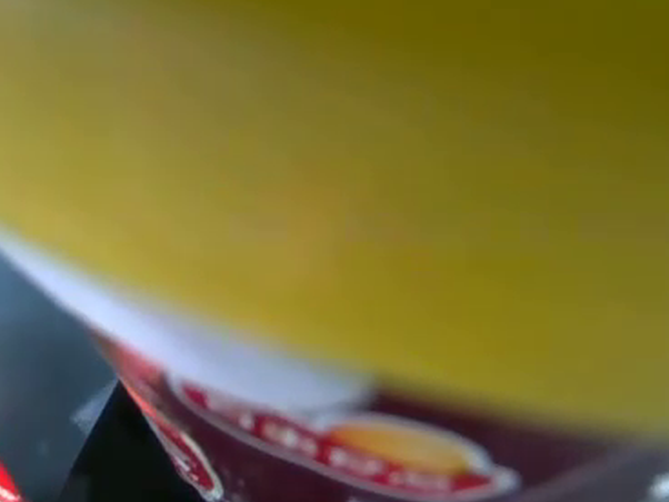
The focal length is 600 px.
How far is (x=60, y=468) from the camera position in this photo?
25.7 cm

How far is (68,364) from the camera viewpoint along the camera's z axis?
283 mm

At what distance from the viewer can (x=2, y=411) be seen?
27.0cm

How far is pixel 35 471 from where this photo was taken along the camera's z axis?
0.256 metres
